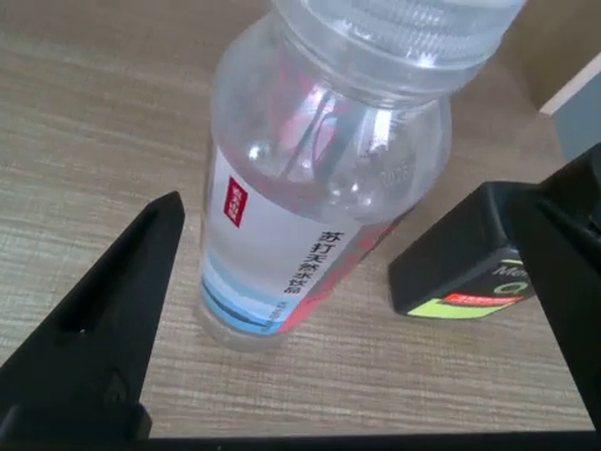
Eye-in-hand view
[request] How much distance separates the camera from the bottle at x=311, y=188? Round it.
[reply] 9 cm
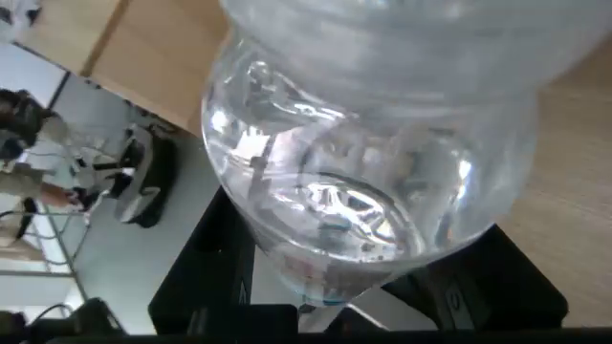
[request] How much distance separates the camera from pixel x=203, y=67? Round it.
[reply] 82 cm
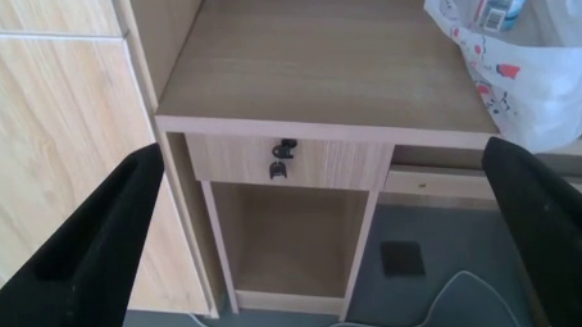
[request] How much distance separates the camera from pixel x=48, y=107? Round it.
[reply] 50 cm
